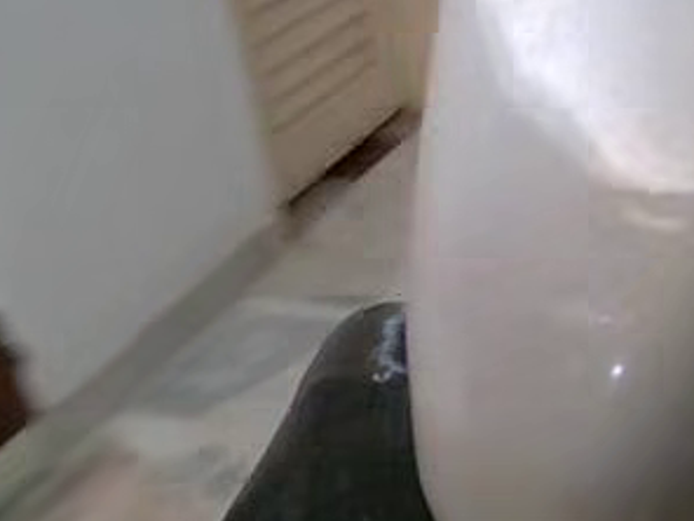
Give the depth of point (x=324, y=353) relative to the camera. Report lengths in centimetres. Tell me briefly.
It's 7.4 cm away.
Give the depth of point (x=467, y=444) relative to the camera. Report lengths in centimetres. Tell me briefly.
It's 5.6 cm away.
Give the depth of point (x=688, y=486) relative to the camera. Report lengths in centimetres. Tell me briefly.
It's 5.3 cm away.
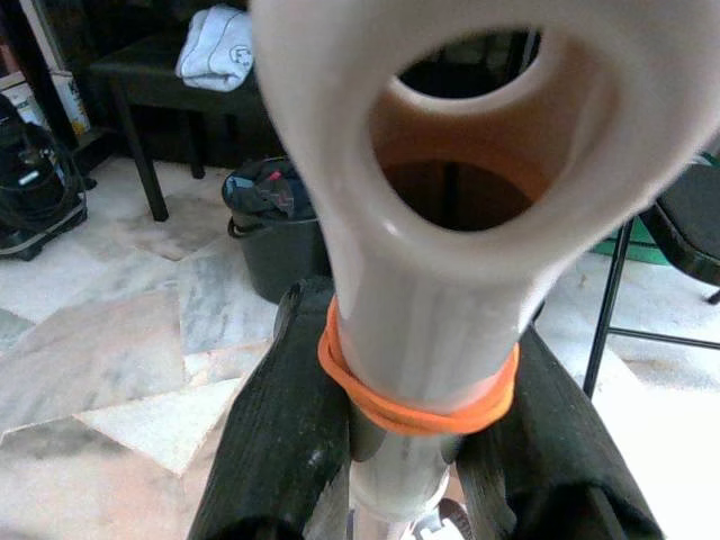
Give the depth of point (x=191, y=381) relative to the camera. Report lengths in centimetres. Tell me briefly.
It's 92.6 cm away.
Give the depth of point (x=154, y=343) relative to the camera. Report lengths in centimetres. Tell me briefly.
It's 99.4 cm away.
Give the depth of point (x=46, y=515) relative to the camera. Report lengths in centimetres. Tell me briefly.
It's 74.1 cm away.
